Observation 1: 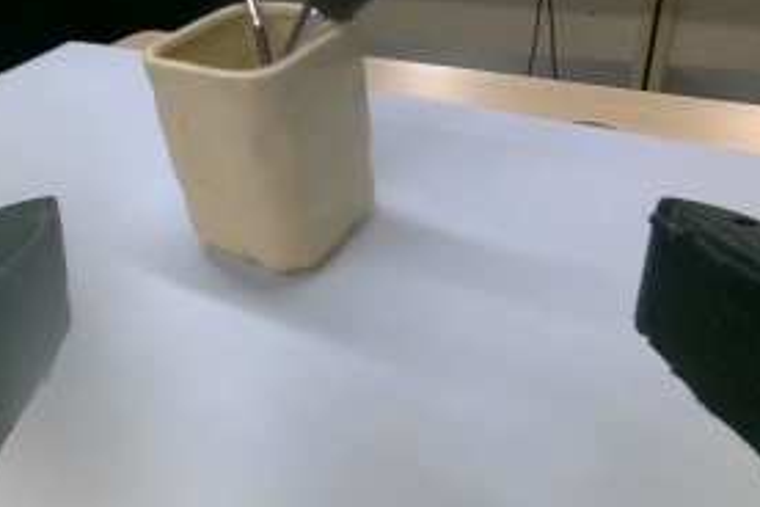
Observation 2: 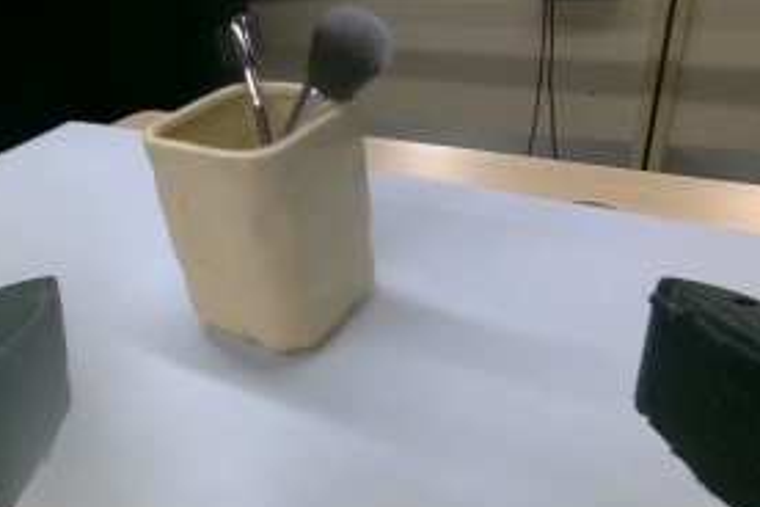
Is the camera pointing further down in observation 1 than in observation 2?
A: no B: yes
B

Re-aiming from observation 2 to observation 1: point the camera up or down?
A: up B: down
B

